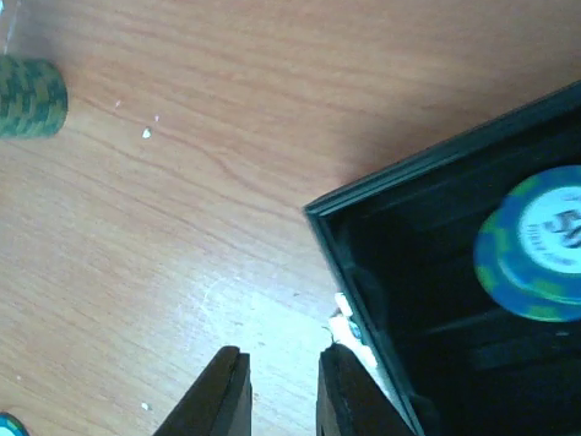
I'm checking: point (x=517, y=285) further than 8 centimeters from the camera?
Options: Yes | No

Yes

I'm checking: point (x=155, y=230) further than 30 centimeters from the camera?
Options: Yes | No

No

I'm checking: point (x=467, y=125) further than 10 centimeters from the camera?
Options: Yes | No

Yes

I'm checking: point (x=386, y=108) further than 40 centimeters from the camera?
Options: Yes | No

No

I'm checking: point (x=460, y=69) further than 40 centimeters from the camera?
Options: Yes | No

No

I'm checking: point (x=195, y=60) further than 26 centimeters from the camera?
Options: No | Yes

No

